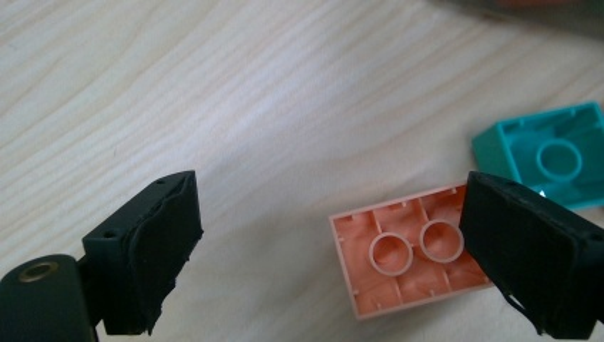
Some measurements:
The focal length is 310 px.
> If the hand sits mid-frame, which side of it, left or right, has less room to spare because of the upside-down orange brick at [406, 260]?
A. right
B. left
A
> Should a rope on the upside-down teal brick at [553, 153] be pulled rightwards to centre it in the frame?
A. no
B. yes
A
> Would nudging the camera leftward bring the upside-down teal brick at [553, 153] closer to the middle of the view?
A. no
B. yes
A
> Taking max over x of the image's centre point and the upside-down orange brick at [406, 260], which would be picked, the centre or the object?
A. the centre
B. the object
B
